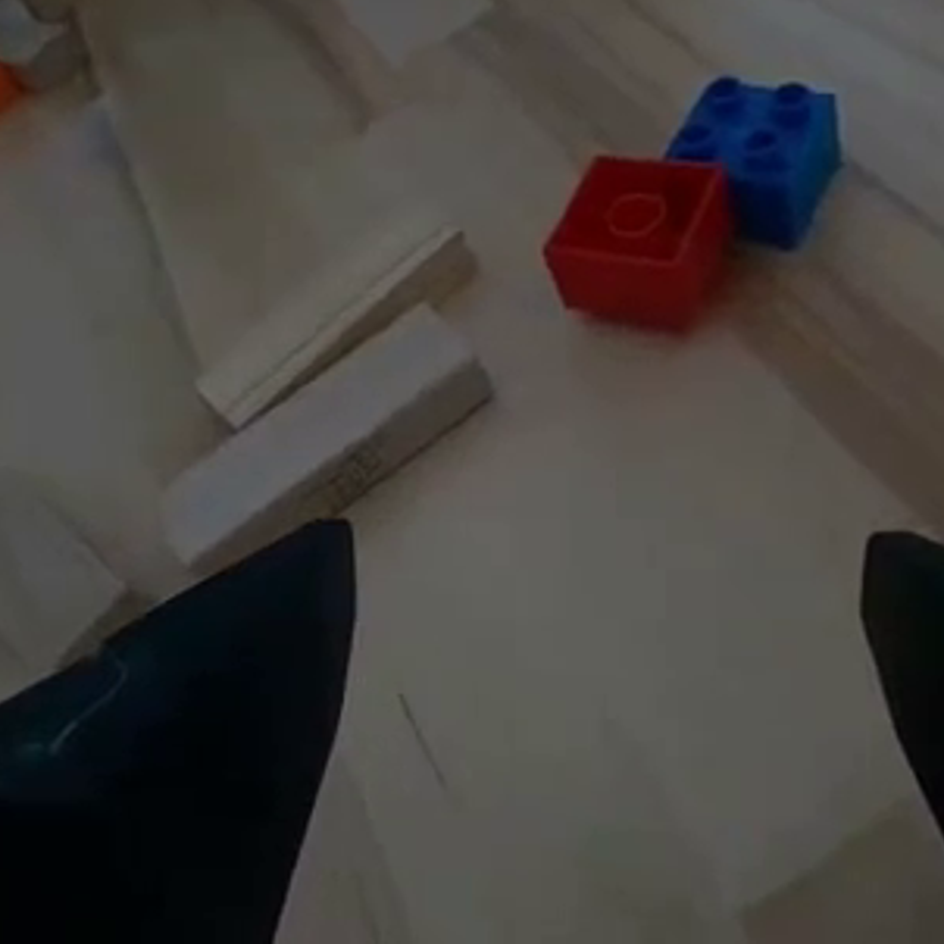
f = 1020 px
| the red block near (636, 245) - width (centimetres) | 3.8 |
